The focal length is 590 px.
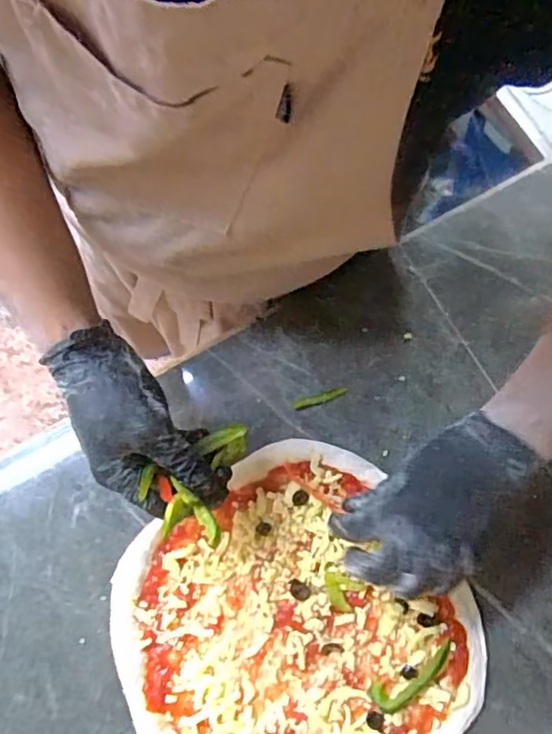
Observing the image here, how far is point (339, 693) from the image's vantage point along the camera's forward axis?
1.483ft

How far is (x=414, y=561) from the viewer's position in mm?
385

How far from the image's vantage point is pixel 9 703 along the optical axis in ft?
1.588

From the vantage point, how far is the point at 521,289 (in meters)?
0.534

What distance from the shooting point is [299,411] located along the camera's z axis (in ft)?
1.735

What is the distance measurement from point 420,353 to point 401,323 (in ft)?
0.112

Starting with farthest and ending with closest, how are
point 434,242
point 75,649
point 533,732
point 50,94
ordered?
point 434,242 → point 75,649 → point 533,732 → point 50,94

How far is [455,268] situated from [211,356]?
0.809ft

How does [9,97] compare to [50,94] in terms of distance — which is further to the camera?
[9,97]

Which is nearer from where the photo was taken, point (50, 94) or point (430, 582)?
point (50, 94)

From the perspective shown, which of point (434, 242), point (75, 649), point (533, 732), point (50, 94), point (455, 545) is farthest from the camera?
point (434, 242)

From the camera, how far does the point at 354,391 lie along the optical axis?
529 millimetres

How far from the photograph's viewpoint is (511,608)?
0.462 metres

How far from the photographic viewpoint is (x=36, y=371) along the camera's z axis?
152.7 centimetres

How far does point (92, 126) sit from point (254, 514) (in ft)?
1.030

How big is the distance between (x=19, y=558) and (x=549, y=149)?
2.347 ft

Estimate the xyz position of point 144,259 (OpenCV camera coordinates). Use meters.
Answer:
(-0.094, -0.077, 0.445)

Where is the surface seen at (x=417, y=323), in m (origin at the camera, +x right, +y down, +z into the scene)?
(0.134, -0.039, 0.543)

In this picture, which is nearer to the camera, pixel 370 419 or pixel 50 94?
pixel 50 94

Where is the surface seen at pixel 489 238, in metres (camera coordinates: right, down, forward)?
(0.207, -0.122, 0.561)

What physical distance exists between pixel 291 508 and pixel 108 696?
0.214 meters

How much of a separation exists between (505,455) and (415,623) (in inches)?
6.66

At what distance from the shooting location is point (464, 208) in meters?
0.573
